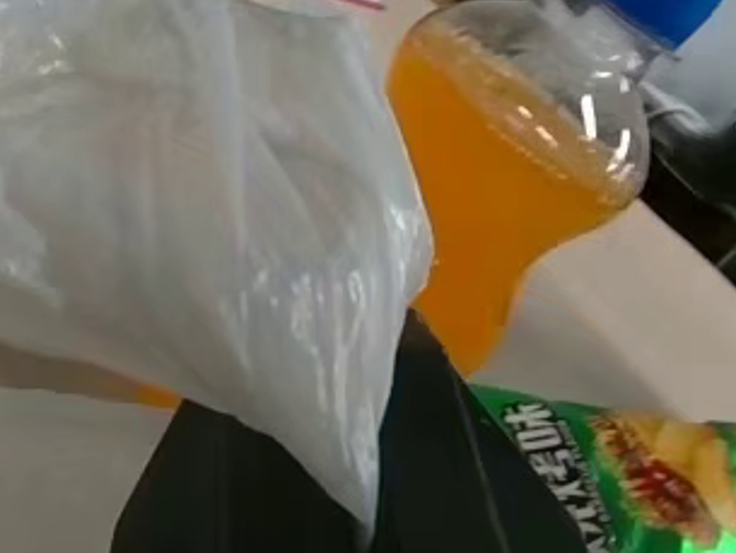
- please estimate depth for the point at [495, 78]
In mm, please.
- It's about 190 millimeters away.
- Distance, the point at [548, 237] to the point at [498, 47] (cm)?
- The distance is about 4.4 centimeters.
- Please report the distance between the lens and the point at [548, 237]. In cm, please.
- That's 21.1 centimeters.
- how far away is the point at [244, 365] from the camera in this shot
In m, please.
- Somewhere near 0.063 meters.
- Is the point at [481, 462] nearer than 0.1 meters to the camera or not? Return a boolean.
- true
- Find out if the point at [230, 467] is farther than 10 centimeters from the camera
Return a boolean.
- false
